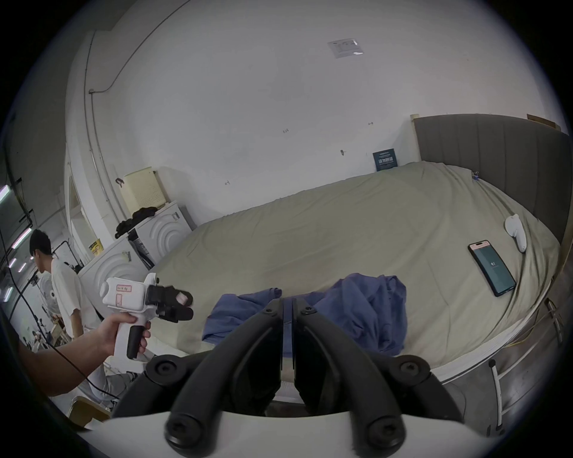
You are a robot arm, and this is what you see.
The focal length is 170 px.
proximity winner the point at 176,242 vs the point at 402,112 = point at 402,112
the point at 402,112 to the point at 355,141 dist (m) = 0.46
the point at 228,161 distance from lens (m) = 1.30
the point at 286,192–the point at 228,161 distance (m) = 0.56
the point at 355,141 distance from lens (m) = 1.05
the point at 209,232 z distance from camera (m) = 1.15
